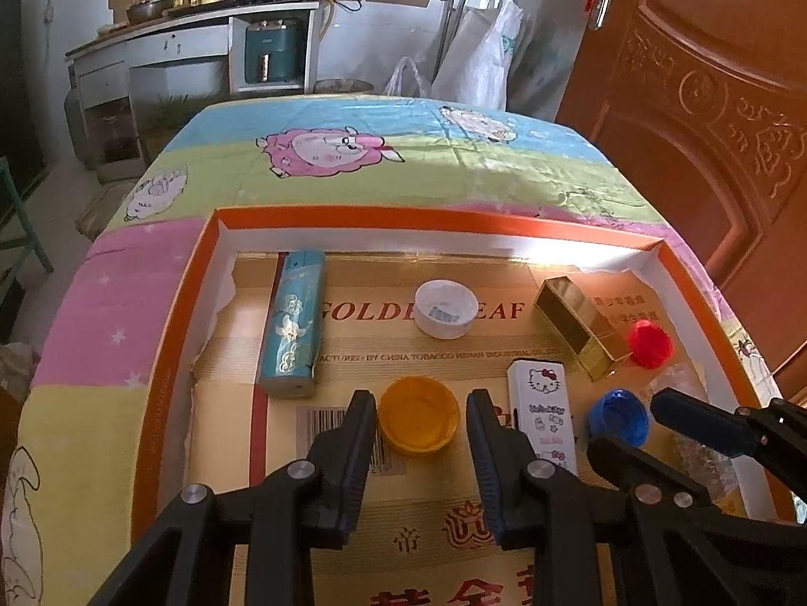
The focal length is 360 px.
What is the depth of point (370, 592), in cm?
9.6
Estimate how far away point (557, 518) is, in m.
0.061
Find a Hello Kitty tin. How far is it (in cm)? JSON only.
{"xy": [546, 414], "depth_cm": 13.8}
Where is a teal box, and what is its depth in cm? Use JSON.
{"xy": [292, 331], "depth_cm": 14.4}
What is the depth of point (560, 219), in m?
0.277
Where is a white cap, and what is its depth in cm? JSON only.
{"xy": [447, 308], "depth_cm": 17.1}
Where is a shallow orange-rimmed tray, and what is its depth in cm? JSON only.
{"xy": [428, 220], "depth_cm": 19.4}
